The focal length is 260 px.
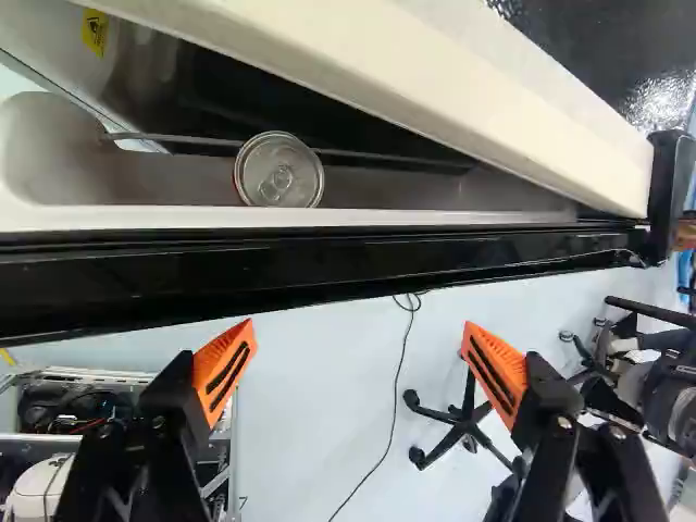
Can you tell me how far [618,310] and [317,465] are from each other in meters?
2.355

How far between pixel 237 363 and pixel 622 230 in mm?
300

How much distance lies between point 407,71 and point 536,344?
1920mm

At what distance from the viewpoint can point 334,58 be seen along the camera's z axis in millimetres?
100

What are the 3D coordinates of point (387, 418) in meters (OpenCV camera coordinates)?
(0.143, 0.705, 1.249)

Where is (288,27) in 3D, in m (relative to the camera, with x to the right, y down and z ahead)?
(-0.026, -0.092, 0.097)

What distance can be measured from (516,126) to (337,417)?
48.56 inches

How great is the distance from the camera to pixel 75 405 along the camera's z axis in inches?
25.75

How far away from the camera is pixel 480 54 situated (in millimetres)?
117

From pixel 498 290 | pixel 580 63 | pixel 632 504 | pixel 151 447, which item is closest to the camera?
pixel 632 504

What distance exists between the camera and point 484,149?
0.458 feet

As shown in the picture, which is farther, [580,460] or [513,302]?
[513,302]

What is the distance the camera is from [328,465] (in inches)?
46.06

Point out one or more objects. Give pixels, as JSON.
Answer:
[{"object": "drink can", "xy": [278, 172]}]

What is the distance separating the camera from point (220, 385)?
0.136 meters

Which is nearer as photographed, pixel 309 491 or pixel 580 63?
pixel 580 63

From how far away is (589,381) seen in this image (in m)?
1.877

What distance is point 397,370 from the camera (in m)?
1.207
